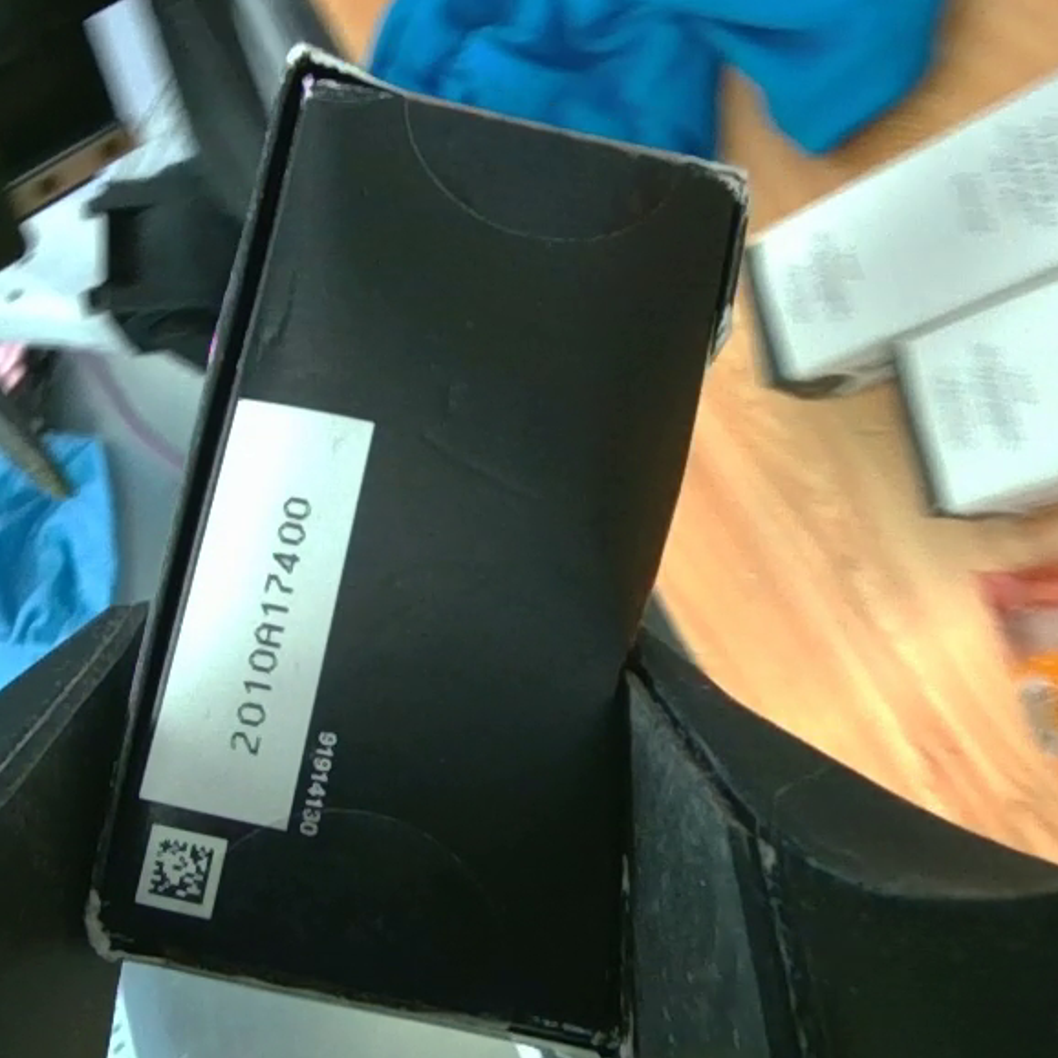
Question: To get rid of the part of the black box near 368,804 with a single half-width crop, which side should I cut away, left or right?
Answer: left

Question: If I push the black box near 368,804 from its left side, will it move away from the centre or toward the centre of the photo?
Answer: toward the centre

